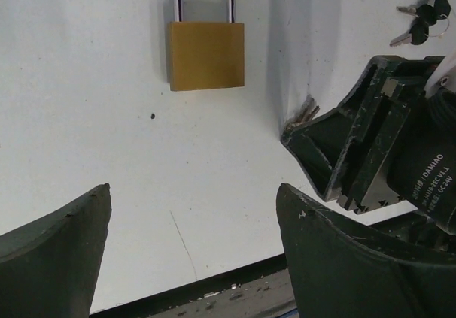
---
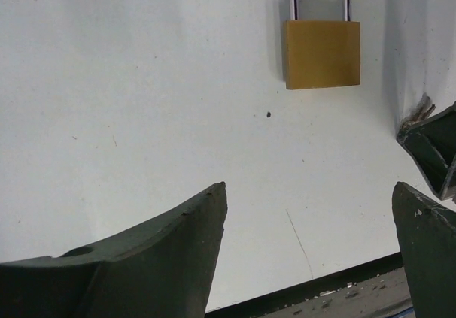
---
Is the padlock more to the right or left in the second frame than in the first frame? right
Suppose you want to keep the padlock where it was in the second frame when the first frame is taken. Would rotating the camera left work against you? no
